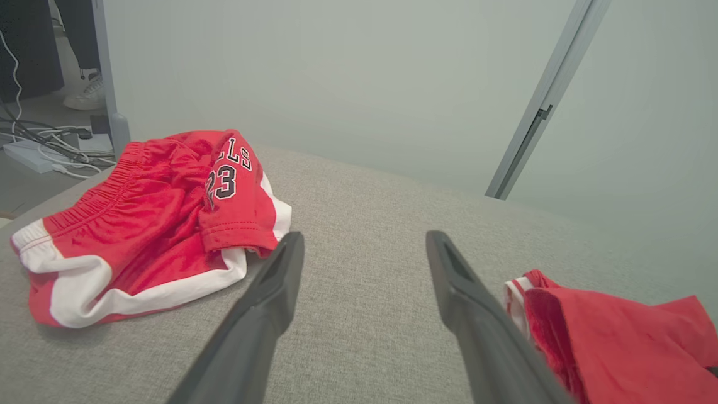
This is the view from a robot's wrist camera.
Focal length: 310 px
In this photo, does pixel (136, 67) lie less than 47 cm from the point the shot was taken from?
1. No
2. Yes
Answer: 1.
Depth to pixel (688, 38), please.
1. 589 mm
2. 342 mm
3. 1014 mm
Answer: 1.
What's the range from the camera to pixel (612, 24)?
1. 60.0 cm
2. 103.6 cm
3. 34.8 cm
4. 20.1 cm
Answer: 1.
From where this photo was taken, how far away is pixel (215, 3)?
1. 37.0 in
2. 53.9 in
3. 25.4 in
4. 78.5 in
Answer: 3.
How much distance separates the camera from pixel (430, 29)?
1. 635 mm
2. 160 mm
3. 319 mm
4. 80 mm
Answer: 1.
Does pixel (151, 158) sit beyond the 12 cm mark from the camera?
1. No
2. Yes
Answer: 2.
